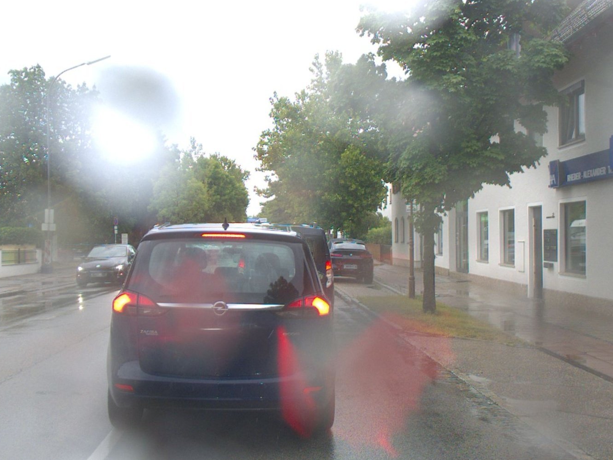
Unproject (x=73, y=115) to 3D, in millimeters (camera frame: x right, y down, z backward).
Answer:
(-13254, -6229, -41930)

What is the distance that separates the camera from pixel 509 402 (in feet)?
24.0

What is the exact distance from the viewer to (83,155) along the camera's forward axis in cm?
4250

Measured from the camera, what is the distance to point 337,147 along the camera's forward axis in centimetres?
4360

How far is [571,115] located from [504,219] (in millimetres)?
5730

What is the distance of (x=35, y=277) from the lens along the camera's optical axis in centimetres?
3169

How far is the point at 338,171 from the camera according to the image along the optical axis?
128 feet

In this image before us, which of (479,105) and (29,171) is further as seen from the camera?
(29,171)

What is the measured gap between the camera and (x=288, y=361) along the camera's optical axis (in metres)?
5.33

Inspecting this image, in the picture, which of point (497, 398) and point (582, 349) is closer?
point (497, 398)

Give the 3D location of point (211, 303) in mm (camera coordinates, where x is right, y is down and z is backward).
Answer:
(-676, 497, -5241)

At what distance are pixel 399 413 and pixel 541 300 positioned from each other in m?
4.91

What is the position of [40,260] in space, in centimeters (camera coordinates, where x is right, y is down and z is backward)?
(-1278, 138, -3518)

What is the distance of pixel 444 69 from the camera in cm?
1316

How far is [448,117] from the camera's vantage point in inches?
612

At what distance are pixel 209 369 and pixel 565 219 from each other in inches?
574

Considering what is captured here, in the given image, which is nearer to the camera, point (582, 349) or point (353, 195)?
point (582, 349)

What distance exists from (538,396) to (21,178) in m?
37.1

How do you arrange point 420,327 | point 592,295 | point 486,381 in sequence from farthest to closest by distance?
1. point 592,295
2. point 420,327
3. point 486,381

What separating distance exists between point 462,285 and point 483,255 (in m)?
1.77

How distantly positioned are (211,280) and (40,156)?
124ft

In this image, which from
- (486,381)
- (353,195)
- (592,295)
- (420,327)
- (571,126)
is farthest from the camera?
(353,195)

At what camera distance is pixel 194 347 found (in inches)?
205
